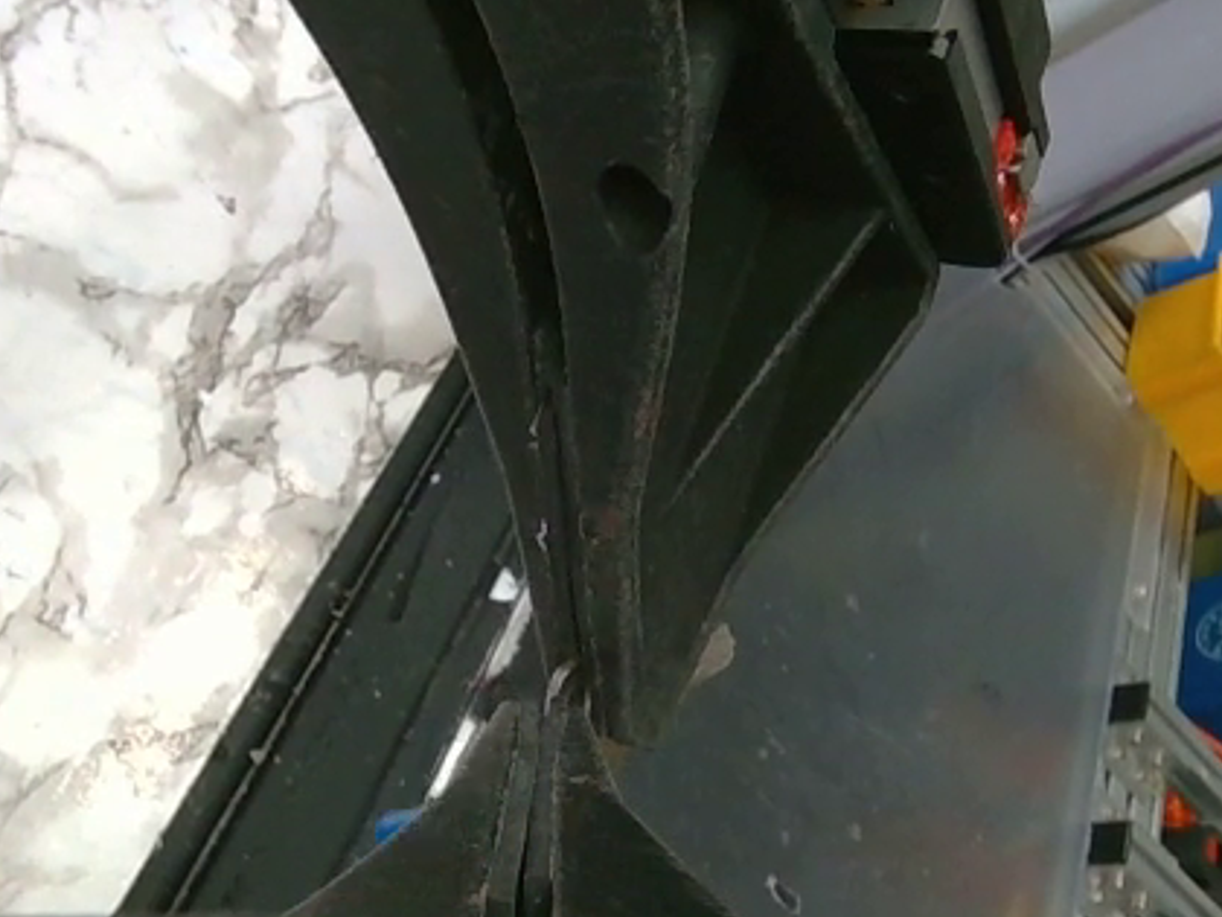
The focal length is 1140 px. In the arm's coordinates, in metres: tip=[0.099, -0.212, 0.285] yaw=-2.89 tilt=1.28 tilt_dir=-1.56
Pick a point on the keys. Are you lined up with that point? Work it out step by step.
Keys: at (562, 676)
Spot straight below the gripper: (36, 867)
Gap right in the image ≈ 0.002 m
Gap up in the image ≈ 0.008 m
Image right, in the arm's axes = (cos(yaw), sin(yaw)) = (cos(-2.89), sin(-2.89)) = (-0.969, -0.249)
Image up, in the arm's axes = (-sin(yaw), cos(yaw)) = (0.249, -0.969)
Move = gap right · image right + gap up · image up = 0.002 · (-0.969, -0.249) + 0.008 · (0.249, -0.969) = (0.000, -0.008) m
Target = tip + move = (0.099, -0.212) + (0.000, -0.008) = (0.099, -0.220) m
Length of the move = √(0.000² + (-0.008)²) = 0.008 m
Lined up (within 0.02 m)? 0.008 < 0.02, so yes
